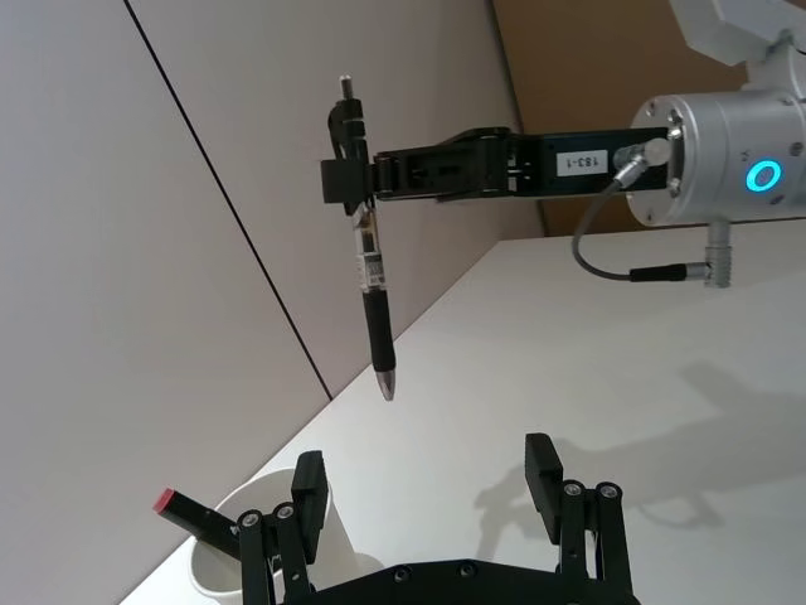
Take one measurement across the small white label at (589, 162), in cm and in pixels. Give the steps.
True size ≈ 2.1 cm
Endpoints: (557, 164), (608, 161)
Apparent size = √((608 - 557)² + (164 - 161)²) = 51 px
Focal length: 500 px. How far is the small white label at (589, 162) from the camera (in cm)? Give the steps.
Distance = focal length · true size / apparent size = 500 · 2.1 / 51 = 20.6 cm
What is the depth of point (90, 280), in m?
0.405
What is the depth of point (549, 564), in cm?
33.1
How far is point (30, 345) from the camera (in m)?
0.375
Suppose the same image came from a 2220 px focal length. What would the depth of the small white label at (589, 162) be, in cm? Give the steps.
Distance = focal length · true size / apparent size = 2220 · 2.1 / 51 = 91.4 cm
